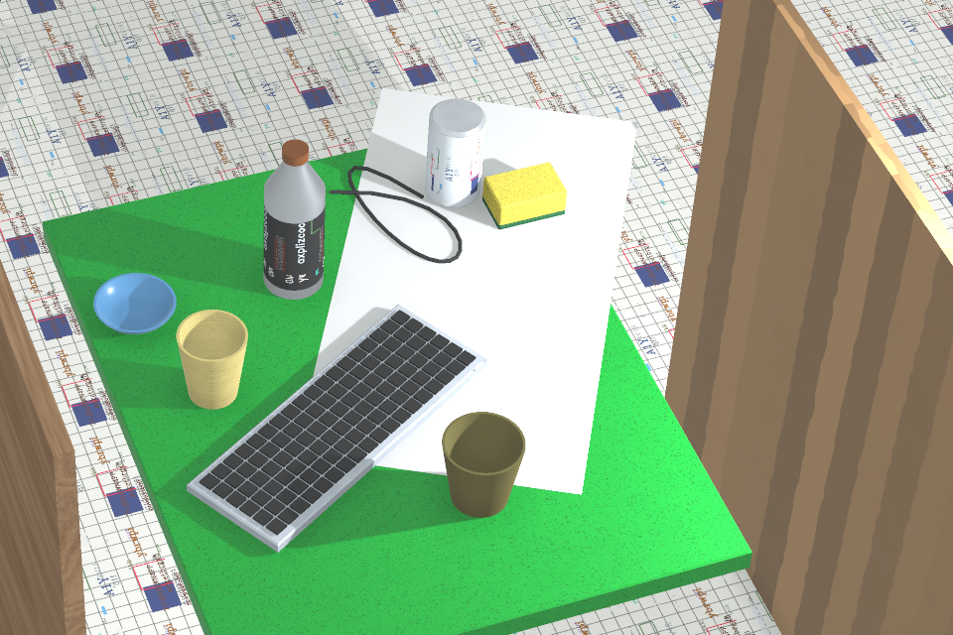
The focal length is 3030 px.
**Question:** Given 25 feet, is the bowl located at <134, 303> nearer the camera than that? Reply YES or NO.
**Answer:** YES

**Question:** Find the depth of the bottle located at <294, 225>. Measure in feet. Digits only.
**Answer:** 11.1

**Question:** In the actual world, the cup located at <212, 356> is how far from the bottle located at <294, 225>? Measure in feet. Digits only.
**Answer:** 0.6

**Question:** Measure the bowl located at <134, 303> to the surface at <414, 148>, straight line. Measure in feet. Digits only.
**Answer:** 1.4

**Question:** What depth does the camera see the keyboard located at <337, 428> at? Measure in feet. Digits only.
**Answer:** 10.9

